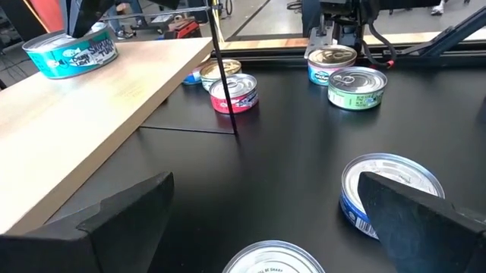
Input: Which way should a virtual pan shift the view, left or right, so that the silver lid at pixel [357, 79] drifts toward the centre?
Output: Right
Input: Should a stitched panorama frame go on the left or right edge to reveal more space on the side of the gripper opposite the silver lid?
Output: Left
